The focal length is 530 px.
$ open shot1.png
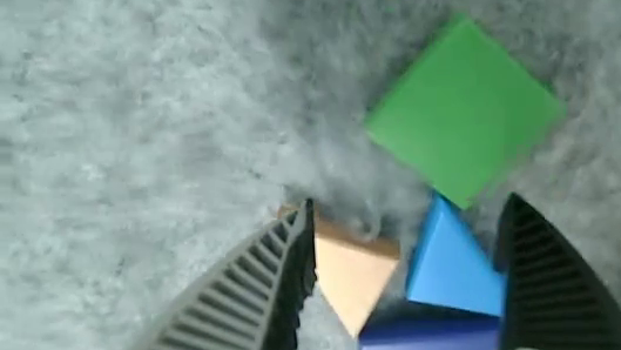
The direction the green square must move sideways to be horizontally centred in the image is left.
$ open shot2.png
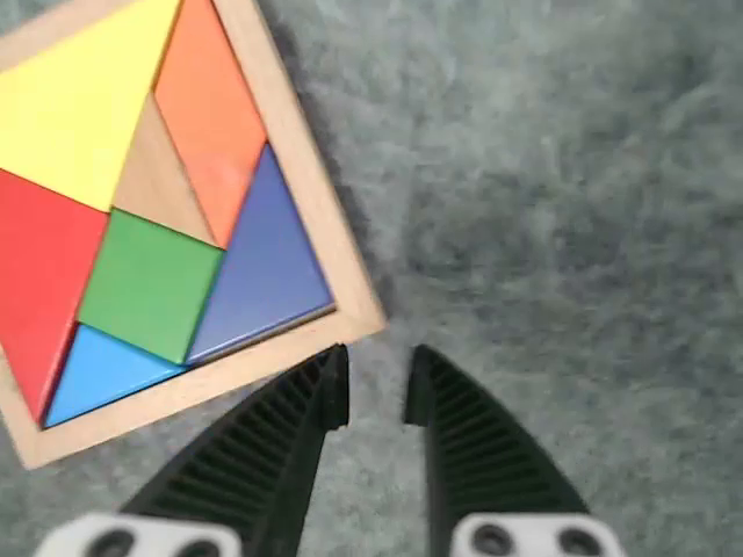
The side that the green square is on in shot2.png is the left.
